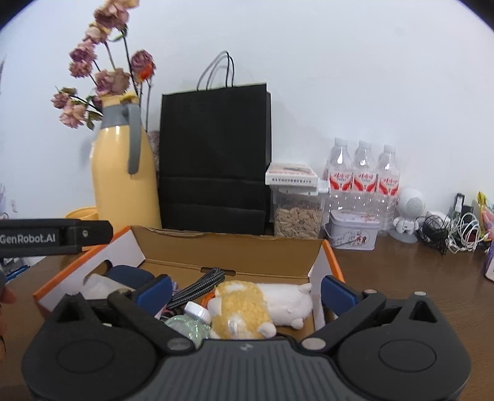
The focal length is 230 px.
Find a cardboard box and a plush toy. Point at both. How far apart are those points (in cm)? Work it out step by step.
Cardboard box: at (182, 255), depth ≈ 37.0 cm
Plush toy: at (239, 313), depth ≈ 18.0 cm
Offset across the image ≈ 10.3 cm
Depth offset = 37.0 − 18.0 = 19.0 cm
Straight-line distance = √(offset across the image² + depth offset²) = √(10.3² + 19.0²) = 21.6 cm
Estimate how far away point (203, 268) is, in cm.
37.0
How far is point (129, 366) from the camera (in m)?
0.042
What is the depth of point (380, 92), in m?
0.435
